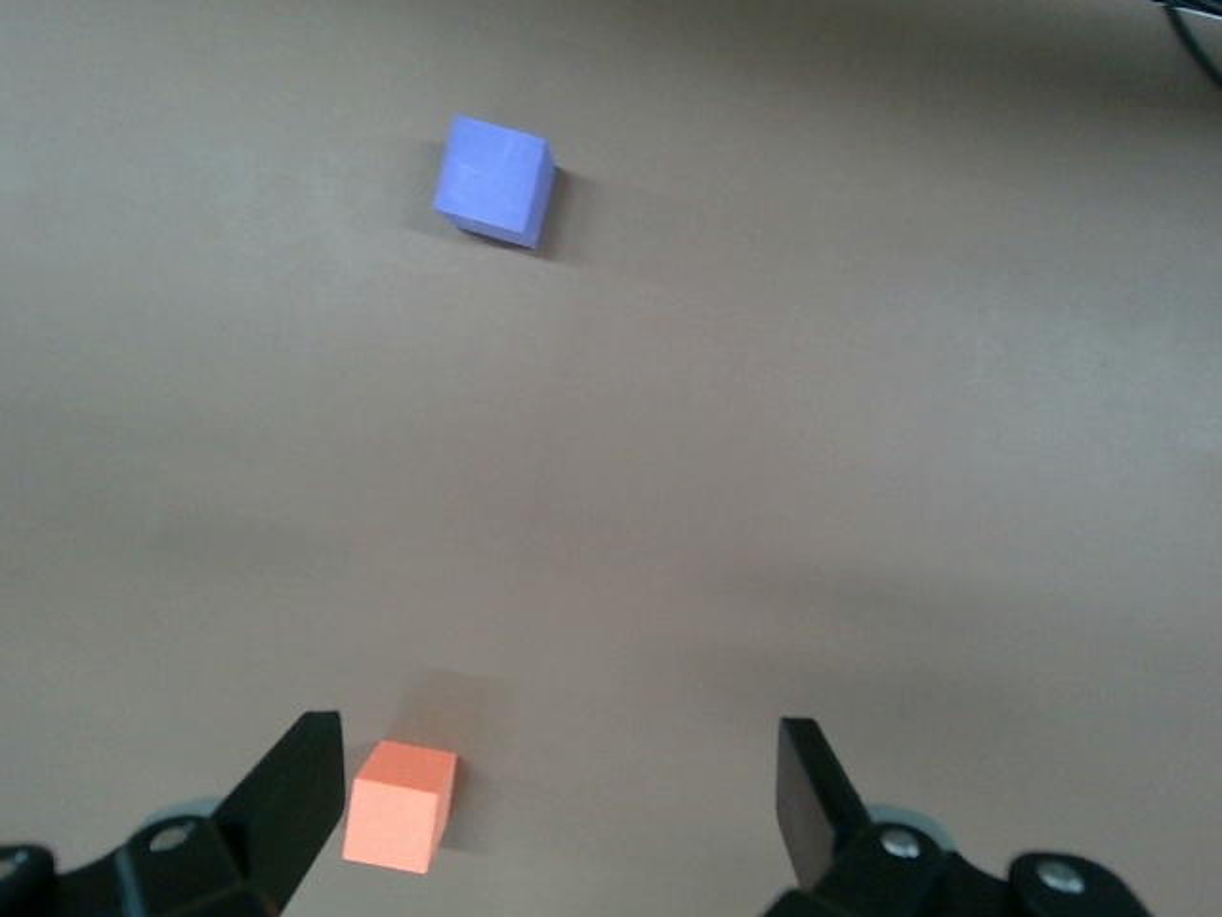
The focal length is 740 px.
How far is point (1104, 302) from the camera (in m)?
0.527
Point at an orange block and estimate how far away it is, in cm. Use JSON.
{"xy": [405, 782], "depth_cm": 53.1}
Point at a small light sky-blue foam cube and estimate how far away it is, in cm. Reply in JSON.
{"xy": [493, 190], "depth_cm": 46.6}
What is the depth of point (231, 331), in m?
0.537
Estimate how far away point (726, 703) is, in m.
0.568
